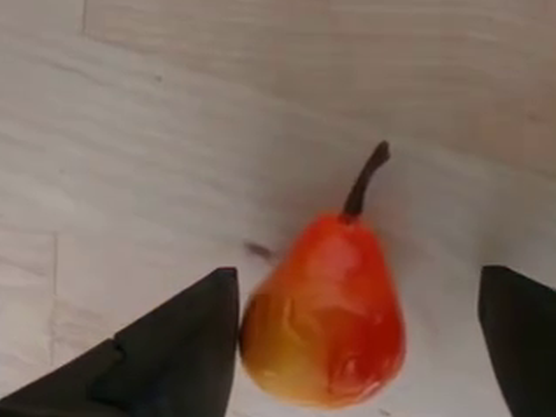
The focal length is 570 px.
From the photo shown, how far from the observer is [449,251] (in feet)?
0.377

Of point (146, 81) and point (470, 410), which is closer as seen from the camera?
point (146, 81)

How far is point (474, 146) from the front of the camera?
4.06 inches

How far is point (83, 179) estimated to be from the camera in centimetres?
12.7

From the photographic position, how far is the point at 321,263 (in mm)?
104

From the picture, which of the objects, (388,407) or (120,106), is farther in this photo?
(388,407)

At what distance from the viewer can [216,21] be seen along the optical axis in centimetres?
10.3

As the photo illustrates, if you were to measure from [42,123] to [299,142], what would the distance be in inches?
2.17

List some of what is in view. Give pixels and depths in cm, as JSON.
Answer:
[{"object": "small pear-shaped fruit", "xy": [325, 316], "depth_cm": 10.1}]

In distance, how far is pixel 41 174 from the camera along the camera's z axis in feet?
0.423

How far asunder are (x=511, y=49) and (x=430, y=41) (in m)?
0.013

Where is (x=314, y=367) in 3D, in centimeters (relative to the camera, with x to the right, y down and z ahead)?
(0.7, 2.8, 10.1)

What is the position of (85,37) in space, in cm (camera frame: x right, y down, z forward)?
(-3.7, -3.3, 11.0)

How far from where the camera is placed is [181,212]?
12.5 centimetres

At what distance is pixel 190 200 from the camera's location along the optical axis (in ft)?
0.405

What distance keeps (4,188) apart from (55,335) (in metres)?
0.044

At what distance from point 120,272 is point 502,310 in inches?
3.42

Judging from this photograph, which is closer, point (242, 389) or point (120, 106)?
point (120, 106)
